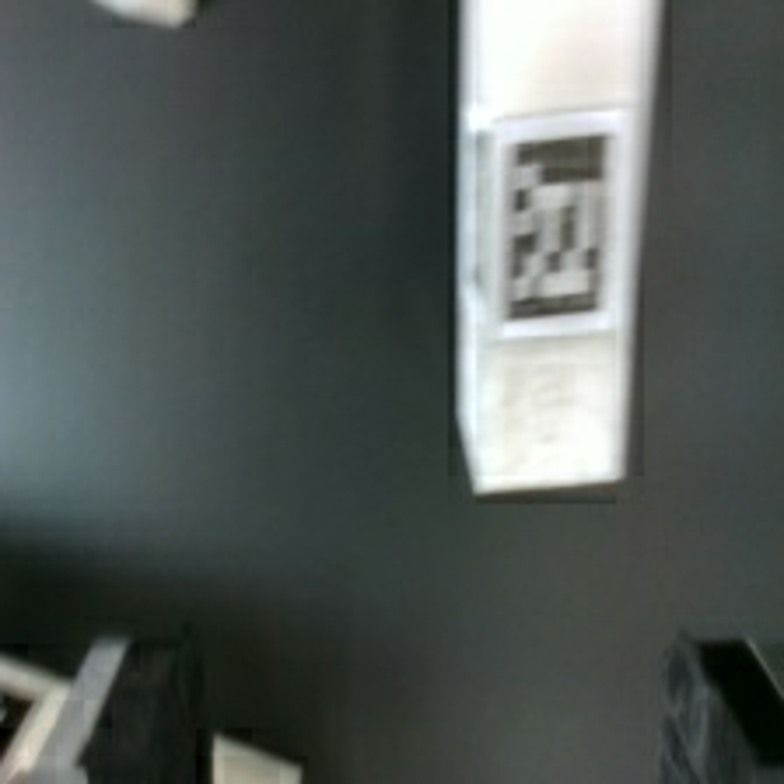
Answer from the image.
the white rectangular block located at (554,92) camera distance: 10.5 cm
